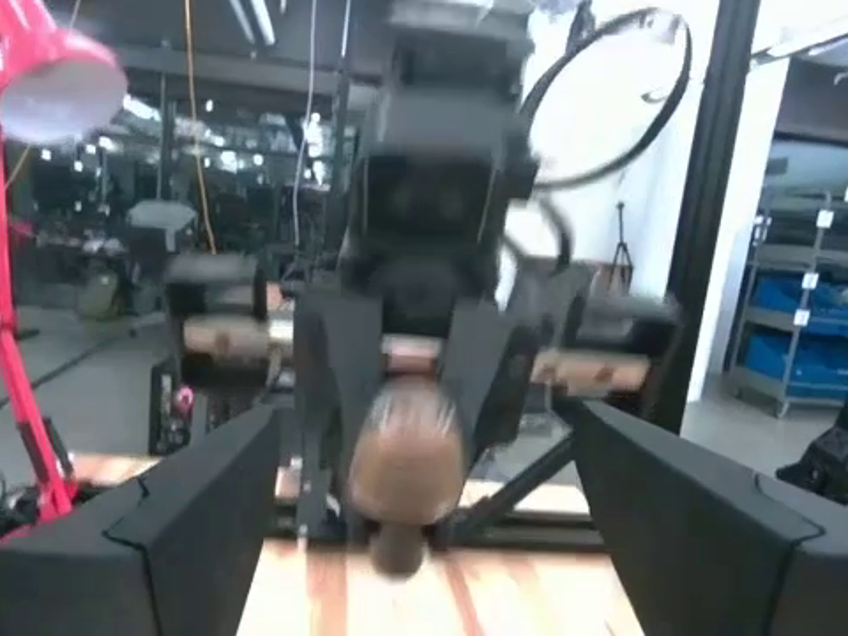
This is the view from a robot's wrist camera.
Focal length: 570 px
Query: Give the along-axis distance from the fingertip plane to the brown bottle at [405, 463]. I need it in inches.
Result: 0.6 in
